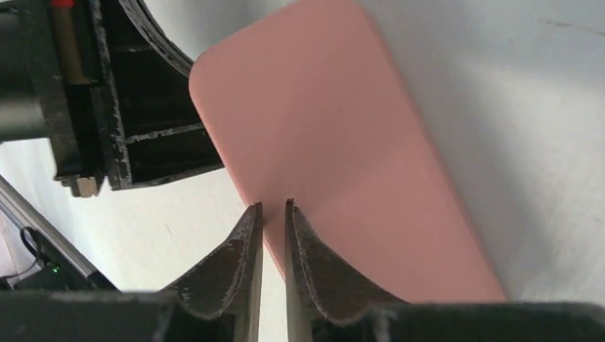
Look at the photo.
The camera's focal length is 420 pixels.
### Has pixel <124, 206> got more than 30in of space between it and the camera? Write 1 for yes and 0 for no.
0

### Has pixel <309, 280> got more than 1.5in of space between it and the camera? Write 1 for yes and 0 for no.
1

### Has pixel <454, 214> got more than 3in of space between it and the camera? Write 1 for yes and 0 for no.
1

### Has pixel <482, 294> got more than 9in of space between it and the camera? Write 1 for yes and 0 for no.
0

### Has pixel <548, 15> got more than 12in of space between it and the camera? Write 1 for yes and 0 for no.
0

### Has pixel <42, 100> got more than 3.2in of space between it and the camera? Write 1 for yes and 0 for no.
1

